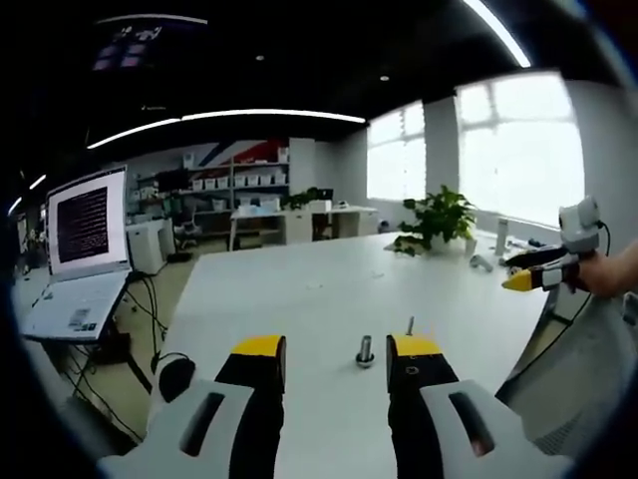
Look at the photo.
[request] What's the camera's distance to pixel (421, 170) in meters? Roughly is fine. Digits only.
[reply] 3.1
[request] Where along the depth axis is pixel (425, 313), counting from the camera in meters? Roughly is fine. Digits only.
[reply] 0.5
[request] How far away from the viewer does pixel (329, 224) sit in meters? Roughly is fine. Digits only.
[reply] 4.3
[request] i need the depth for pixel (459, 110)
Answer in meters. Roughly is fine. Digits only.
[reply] 2.1
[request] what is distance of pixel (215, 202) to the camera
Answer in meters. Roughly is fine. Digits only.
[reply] 4.6
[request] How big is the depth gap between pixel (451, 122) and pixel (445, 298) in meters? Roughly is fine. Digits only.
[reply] 1.7
